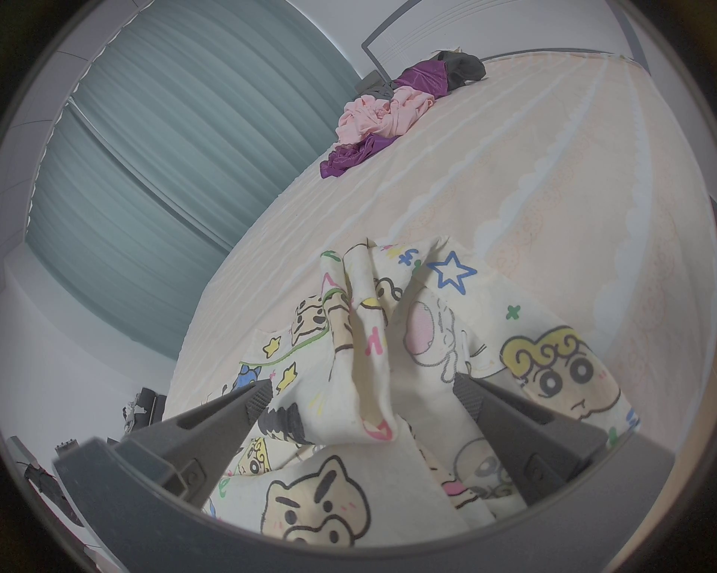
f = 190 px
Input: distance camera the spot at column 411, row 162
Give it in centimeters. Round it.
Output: Estimated at 22 centimeters.
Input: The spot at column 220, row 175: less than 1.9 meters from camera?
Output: Yes.
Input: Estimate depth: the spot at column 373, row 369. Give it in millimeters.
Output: It's about 73 millimeters away.
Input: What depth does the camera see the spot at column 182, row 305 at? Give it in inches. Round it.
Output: 57 inches from the camera.
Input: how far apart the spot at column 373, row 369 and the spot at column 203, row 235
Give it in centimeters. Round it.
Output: Around 180 centimeters, point to point.
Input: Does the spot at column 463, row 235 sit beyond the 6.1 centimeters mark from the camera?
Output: Yes.
